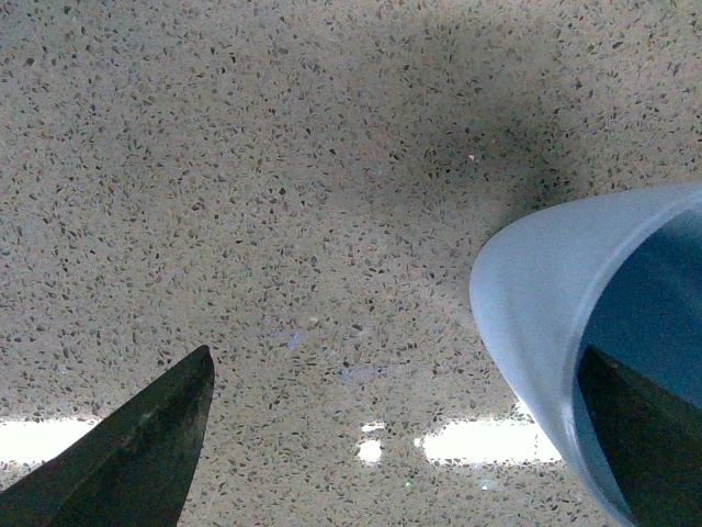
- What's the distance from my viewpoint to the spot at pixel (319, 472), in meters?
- 0.188m.
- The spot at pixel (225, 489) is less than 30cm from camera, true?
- Yes.
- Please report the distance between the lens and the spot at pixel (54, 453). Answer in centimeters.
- 18.1cm.
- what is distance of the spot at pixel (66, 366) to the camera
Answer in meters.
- 0.177m.
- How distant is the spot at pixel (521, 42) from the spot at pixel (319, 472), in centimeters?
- 19.8cm.
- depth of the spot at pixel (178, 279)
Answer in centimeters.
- 17.6cm.
